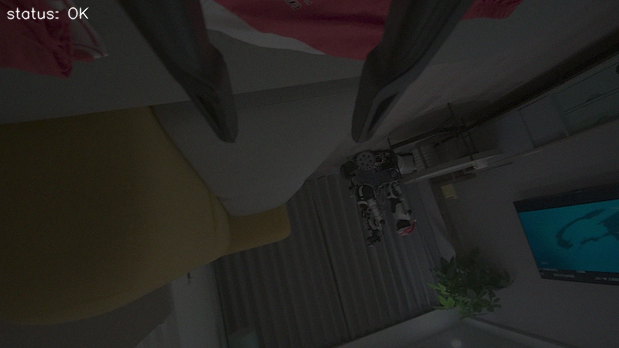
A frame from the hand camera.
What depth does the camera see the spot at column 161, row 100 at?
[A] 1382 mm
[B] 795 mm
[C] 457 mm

C

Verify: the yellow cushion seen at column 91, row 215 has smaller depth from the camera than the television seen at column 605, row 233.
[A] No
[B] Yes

B

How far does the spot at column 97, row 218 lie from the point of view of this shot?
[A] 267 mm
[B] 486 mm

B

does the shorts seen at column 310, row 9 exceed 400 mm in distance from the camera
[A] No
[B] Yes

A

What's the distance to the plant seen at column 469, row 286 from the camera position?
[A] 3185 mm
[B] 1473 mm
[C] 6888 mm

A

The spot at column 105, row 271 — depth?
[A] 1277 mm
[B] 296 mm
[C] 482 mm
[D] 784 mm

C

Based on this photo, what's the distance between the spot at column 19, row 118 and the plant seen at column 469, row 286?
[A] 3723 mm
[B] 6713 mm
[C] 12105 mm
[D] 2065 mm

A

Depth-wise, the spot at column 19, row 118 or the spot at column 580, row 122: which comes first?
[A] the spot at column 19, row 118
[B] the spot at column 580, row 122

A

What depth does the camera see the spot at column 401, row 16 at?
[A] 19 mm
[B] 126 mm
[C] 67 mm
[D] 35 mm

C

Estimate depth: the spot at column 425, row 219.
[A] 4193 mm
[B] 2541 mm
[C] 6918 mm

A

